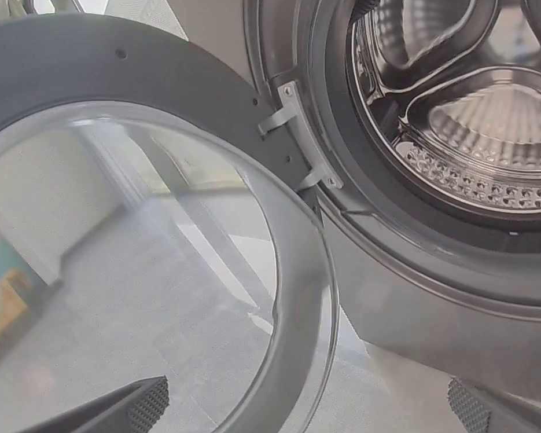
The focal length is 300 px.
Taking the spot at pixel [455, 270] as the reference, how far behind it is the spot at pixel [396, 397] in depth?
17.8 cm

Which is closest to the camera between the spot at pixel [337, 370] and the spot at pixel [353, 302]?
the spot at pixel [353, 302]

Work out how far the spot at pixel [337, 370] is from the spot at pixel [396, 397].
14.2 cm

What distance is the spot at pixel [352, 392] from the camera at?
50.9 cm

Find the real distance, not the image one, between the spot at pixel [321, 29] and the spot at pixel [455, 270].
26.4 cm

What's nearer the camera in this picture, the spot at pixel [332, 423] or the spot at pixel [321, 29]?
the spot at pixel [321, 29]

I want to know how far the spot at pixel [352, 392] is from the spot at pixel [353, 302].
19.9 cm

